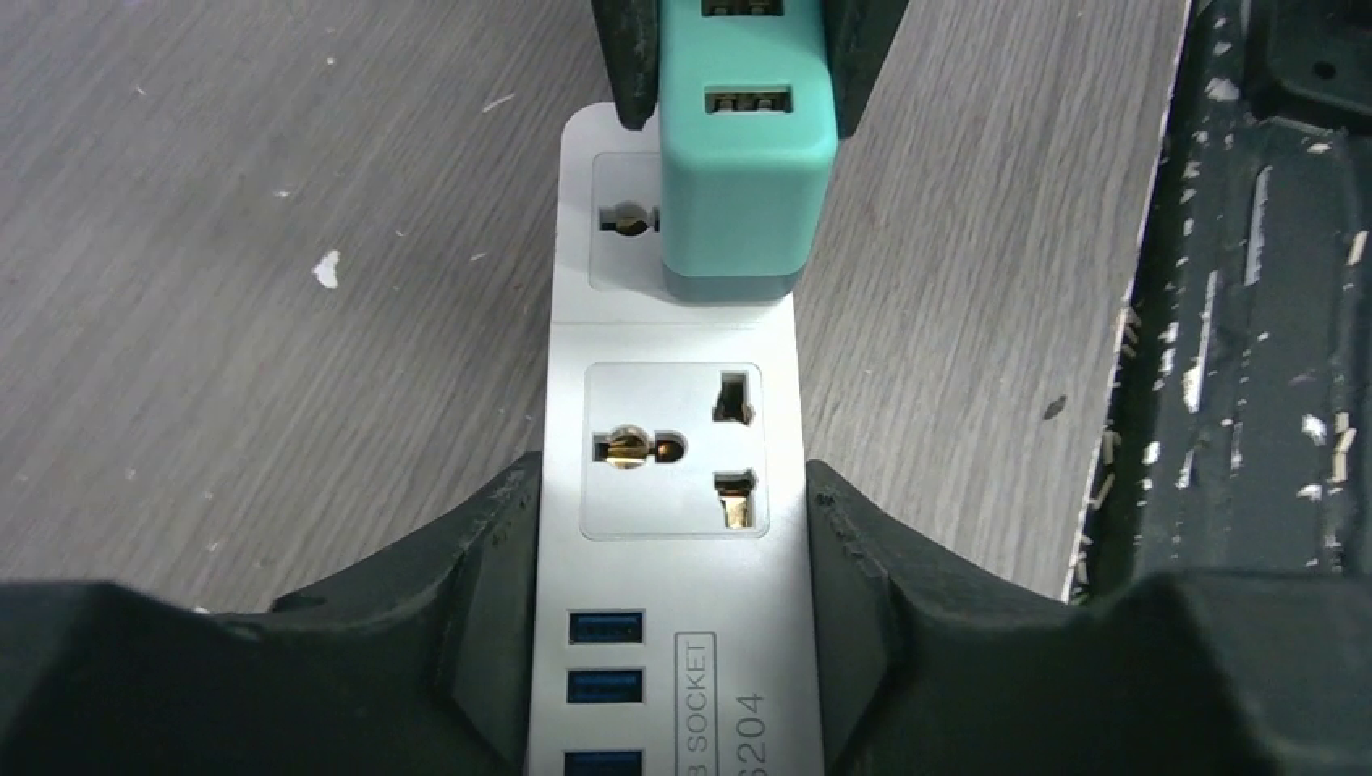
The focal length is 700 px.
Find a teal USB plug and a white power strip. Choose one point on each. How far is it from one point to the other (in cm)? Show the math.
Teal USB plug: at (745, 88), depth ≈ 10.0 cm
White power strip: at (673, 623), depth ≈ 11.8 cm
Gap in the image plane ≈ 8.4 cm
Depth gap = 11.8 − 10.0 = 1.8 cm
Straight-line distance = √(gap in the image plane² + depth gap²) = √(8.4² + 1.8²) = 8.6 cm
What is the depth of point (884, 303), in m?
0.175
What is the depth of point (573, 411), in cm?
13.1
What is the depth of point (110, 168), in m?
0.182
